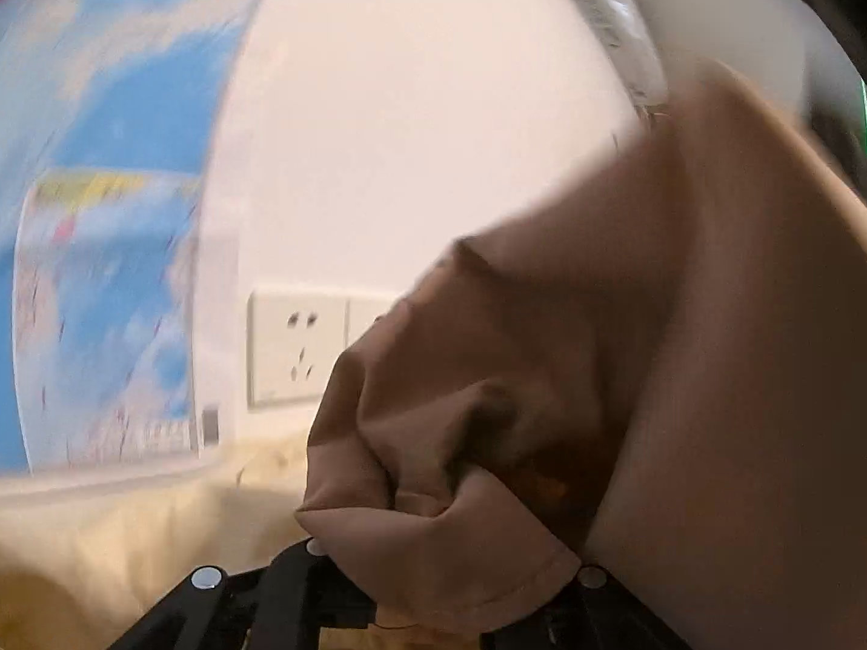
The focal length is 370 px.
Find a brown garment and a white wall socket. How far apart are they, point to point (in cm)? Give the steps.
Brown garment: pixel (662, 345), depth ≈ 7.3 cm
White wall socket: pixel (295, 329), depth ≈ 27.3 cm
Gap in the image plane ≈ 14.3 cm
Depth gap = 27.3 - 7.3 = 20.0 cm
Straight-line distance = √(gap in the image plane² + depth gap²) = √(14.3² + 20.0²) = 24.6 cm
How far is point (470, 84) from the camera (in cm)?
35.6
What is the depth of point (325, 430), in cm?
10.6
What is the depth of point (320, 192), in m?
0.259
